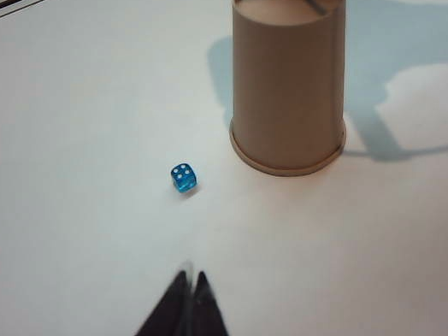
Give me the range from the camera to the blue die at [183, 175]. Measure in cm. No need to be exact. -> Around 22 centimetres.
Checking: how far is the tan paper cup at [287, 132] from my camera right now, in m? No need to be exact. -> It's roughly 0.21 metres from the lens.
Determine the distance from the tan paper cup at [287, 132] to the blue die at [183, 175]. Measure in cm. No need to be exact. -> I'd say 6 centimetres.
